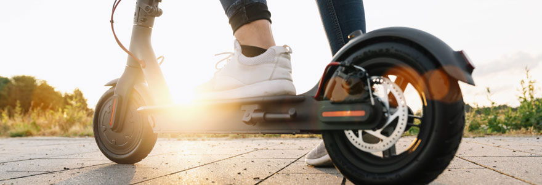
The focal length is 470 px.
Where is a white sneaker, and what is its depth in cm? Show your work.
Pixel: (252, 76)
Endpoints: (199, 87), (291, 66)
Apparent size = √((291 - 199)² + (87 - 66)²) = 94 px
Physical size ≈ 22.4 cm
Depth = focal length × physical size / apparent size = 470 × 22.4 / 94 = 112.0 cm
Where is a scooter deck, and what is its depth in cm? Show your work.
Pixel: (256, 115)
Endpoints: (140, 111), (369, 115)
Apparent size = √((369 - 140)² + (115 - 111)²) = 229 px
Physical size ≈ 53.0 cm
Depth = focal length × physical size / apparent size = 470 × 53.0 / 229 = 108.8 cm
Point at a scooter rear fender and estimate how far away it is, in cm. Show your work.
Pixel: (421, 42)
Endpoints: (353, 36), (473, 66)
Apparent size = √((473 - 353)² + (66 - 36)²) = 124 px
Physical size ≈ 23.4 cm
Depth = focal length × physical size / apparent size = 470 × 23.4 / 124 = 88.7 cm
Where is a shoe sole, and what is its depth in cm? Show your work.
Pixel: (254, 90)
Endpoints: (199, 95), (294, 87)
Apparent size = √((294 - 199)² + (95 - 87)²) = 95 px
Physical size ≈ 22.1 cm
Depth = focal length × physical size / apparent size = 470 × 22.1 / 95 = 109.3 cm
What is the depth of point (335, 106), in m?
0.970
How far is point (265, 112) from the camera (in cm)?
106.9
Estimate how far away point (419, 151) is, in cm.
88.3
